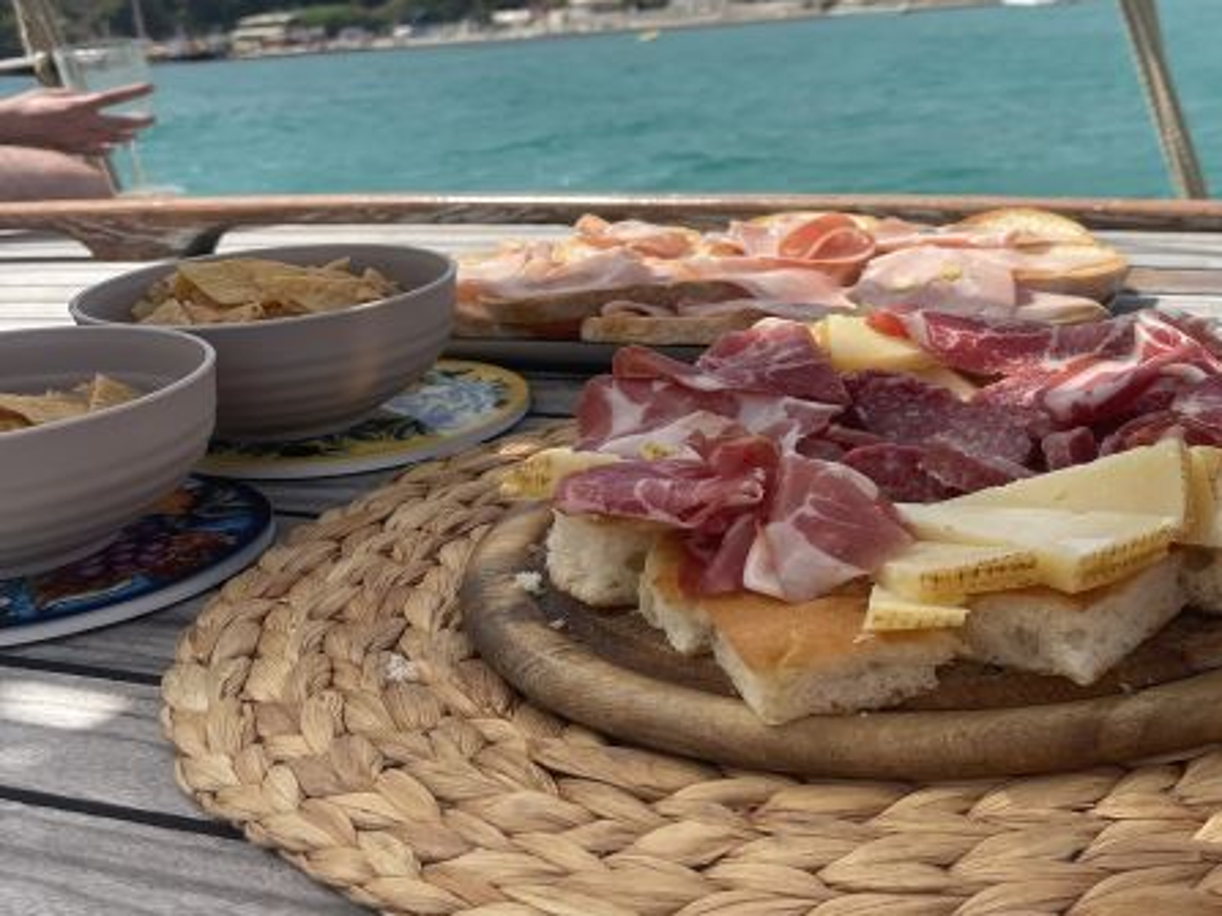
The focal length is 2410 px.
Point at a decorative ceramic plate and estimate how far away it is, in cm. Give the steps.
Position in the image: (392, 427)
Edges: (206, 474), (526, 389)
Size in pixels = sqrt((526 - 206)**2 + (474 - 389)**2) = 331 px
True size ~ 12.4 cm
Depth = focal length * true size / size in pixels = 2410 * 12.4 / 331 = 90.3 cm
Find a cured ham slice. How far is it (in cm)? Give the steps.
Position in the image: (750, 515)
Edges: (561, 482), (908, 542)
Size in pixels = sqrt((908 - 561)**2 + (542 - 482)**2) = 352 px
True size ~ 9.2 cm
Depth = focal length * true size / size in pixels = 2410 * 9.2 / 352 = 63.0 cm
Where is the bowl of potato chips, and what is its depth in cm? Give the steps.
Position in the image: (293, 326)
Edges: (75, 318), (446, 334)
Size in pixels = sqrt((446 - 75)**2 + (334 - 318)**2) = 371 px
True size ~ 13.3 cm
Depth = focal length * true size / size in pixels = 2410 * 13.3 / 371 = 86.4 cm
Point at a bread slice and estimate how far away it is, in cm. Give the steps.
Position in the image: (794, 646)
Edges: (641, 605), (933, 682)
Size in pixels = sqrt((933 - 641)**2 + (682 - 605)**2) = 302 px
True size ~ 7.5 cm
Depth = focal length * true size / size in pixels = 2410 * 7.5 / 302 = 59.9 cm
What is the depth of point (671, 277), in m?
1.04
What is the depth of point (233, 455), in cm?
86.9
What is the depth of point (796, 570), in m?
0.61
